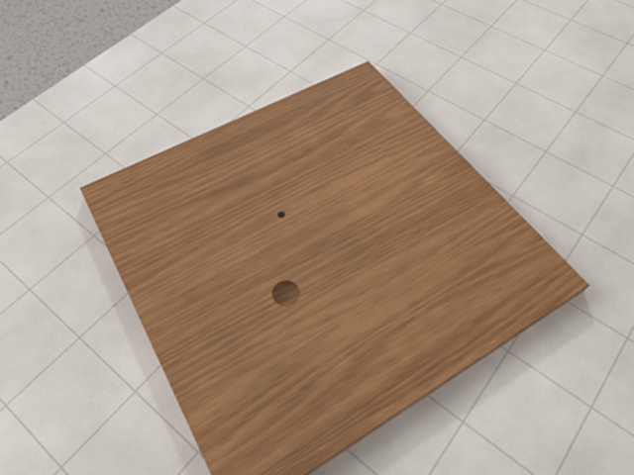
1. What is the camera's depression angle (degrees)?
59
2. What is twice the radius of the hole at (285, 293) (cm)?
1.5
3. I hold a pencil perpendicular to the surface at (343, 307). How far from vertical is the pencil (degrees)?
0
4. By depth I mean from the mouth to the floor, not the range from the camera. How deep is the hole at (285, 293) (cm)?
0.4
